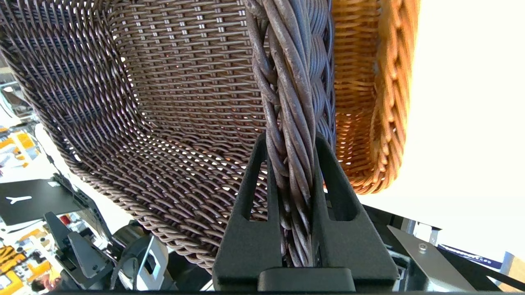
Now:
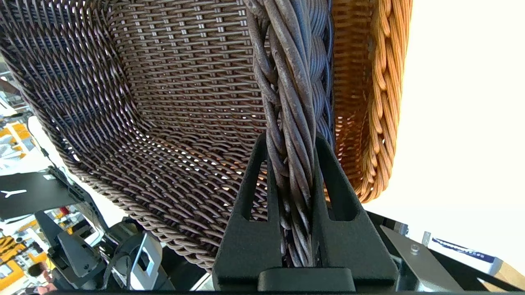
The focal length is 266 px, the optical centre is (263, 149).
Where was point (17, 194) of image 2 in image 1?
[23, 201]
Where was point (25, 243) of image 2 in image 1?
[25, 254]
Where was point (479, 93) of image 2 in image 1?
[484, 90]
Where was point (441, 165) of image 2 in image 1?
[449, 162]
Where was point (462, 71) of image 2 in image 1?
[467, 69]
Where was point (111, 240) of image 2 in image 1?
[118, 243]
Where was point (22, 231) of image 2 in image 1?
[22, 241]
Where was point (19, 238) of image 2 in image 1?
[20, 248]
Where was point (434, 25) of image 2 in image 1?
[439, 25]
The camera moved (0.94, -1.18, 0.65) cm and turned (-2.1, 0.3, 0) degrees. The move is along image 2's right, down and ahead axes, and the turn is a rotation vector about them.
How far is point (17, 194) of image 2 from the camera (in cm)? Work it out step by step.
Same point in image 1: (23, 201)
Lens distortion: small
With the camera's turn undone = (23, 201) rotated by (2.1, -0.3, 0) degrees = (22, 191)
Disparity in x = 22 - 17 = 5 px, too small to triangulate
Depth by eye: about 101.7 cm
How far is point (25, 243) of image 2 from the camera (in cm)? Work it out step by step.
Same point in image 1: (25, 254)
Lens distortion: small
With the camera's turn undone = (25, 254) rotated by (2.1, -0.3, 0) degrees = (26, 243)
Disparity in x = 26 - 25 = 1 px, too small to triangulate
Depth by eye: about 411.4 cm
